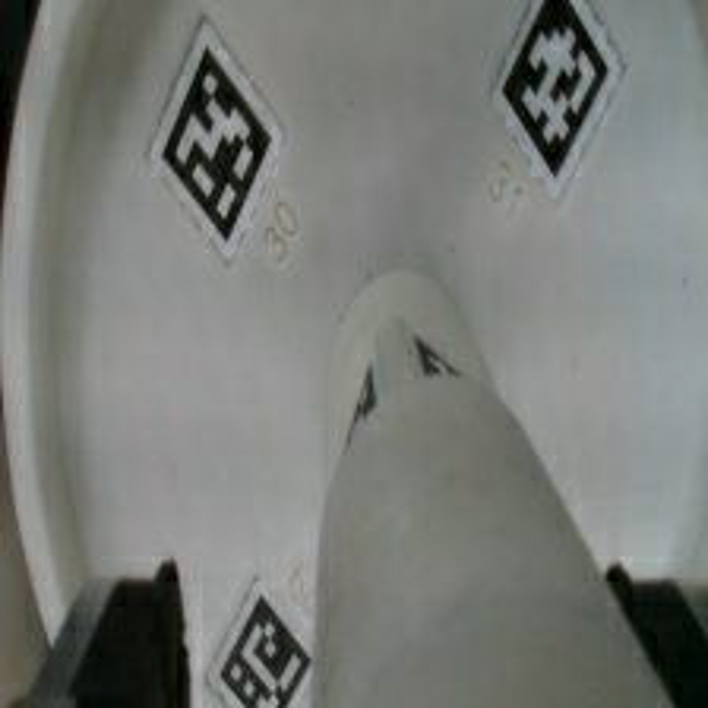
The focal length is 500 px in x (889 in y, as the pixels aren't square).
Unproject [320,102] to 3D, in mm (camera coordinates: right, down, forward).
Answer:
(-10, -36, 129)

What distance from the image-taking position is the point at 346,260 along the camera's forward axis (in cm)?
13.5

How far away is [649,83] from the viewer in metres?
0.130

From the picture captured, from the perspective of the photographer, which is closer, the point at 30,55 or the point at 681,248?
the point at 30,55

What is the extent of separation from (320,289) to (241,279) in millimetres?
21

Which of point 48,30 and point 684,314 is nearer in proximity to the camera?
point 48,30

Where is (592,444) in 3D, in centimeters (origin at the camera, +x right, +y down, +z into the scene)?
(6.8, 1.6, 14.7)

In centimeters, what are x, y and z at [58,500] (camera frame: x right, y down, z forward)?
(-8.4, 2.4, 14.0)

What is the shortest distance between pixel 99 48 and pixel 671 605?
0.135 metres

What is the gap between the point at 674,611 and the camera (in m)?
0.070

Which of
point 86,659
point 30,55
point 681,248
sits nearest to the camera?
point 86,659

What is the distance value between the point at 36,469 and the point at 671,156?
0.579ft

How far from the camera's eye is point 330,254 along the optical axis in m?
0.135

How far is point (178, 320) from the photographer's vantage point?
5.35 inches

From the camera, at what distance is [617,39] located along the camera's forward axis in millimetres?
128

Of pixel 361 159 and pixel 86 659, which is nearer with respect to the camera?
pixel 86 659

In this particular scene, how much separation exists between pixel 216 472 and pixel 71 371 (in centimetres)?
4.1

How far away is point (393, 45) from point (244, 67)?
0.124 ft

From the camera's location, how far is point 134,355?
13.7cm

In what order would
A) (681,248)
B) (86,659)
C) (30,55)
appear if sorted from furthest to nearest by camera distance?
(681,248), (30,55), (86,659)

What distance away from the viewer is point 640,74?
0.130 m

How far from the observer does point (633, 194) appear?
13.5cm

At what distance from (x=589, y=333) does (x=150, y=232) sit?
4.77 inches
